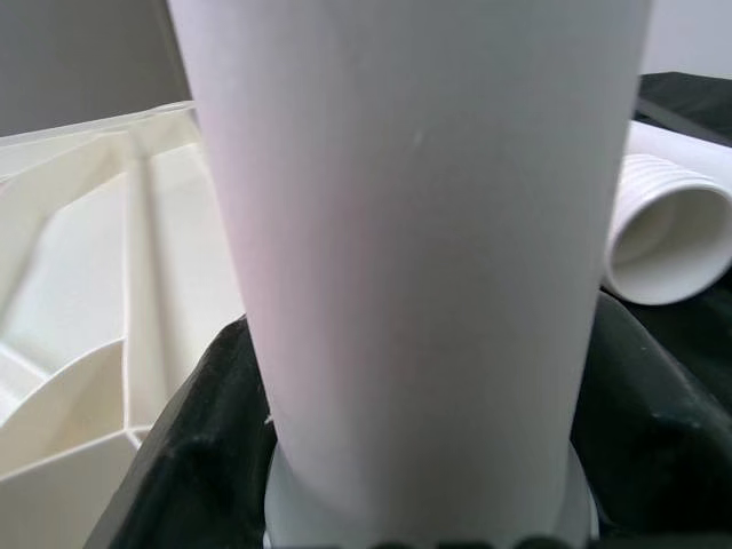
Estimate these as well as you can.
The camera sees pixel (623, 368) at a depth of 2.4in.
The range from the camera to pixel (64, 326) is 6.8in.
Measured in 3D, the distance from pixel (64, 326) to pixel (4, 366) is 1.1in.
